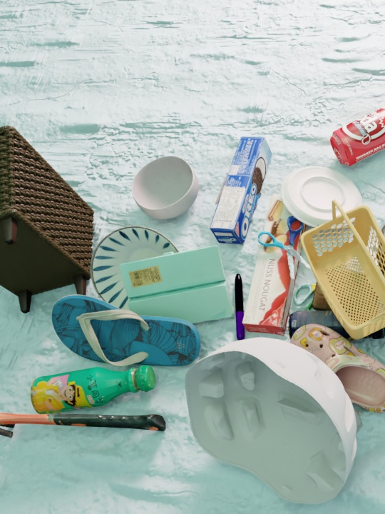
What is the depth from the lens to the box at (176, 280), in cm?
117.4
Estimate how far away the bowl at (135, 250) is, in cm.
121.8
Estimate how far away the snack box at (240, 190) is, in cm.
128.9
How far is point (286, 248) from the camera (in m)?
1.165
